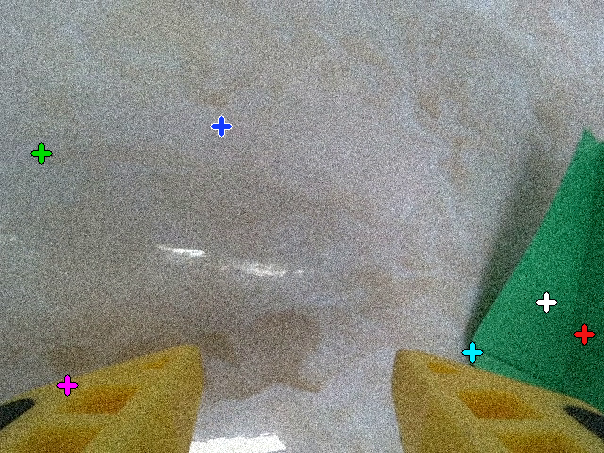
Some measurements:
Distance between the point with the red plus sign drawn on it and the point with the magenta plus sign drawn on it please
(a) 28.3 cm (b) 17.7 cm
(b)
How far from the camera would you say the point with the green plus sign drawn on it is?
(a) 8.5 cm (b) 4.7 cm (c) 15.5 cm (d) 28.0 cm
(a)
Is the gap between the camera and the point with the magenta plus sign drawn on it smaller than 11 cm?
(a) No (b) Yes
(b)
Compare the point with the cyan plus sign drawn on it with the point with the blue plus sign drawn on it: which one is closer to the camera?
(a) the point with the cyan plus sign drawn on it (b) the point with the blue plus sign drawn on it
(b)
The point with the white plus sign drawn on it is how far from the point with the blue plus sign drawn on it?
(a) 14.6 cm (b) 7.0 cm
(a)
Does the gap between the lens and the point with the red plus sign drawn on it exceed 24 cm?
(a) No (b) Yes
(a)
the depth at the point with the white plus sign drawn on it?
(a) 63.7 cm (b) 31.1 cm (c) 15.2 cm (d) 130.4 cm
(c)
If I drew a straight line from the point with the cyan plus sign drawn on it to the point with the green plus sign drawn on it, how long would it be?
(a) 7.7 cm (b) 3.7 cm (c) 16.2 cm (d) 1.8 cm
(c)
